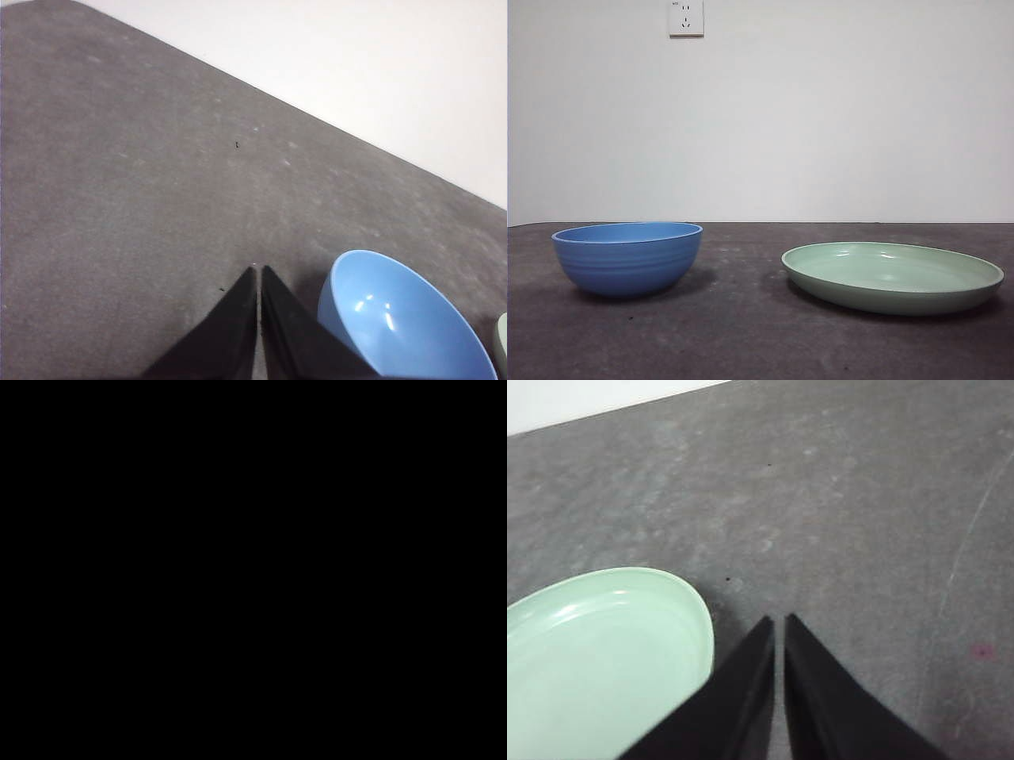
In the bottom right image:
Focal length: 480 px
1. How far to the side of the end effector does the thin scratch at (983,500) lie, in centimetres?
Right: 14.1 cm.
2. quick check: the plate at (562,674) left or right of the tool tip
Left.
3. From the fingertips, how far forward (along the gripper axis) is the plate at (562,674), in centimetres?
14.1 cm.
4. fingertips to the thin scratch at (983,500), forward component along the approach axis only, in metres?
0.210 m.
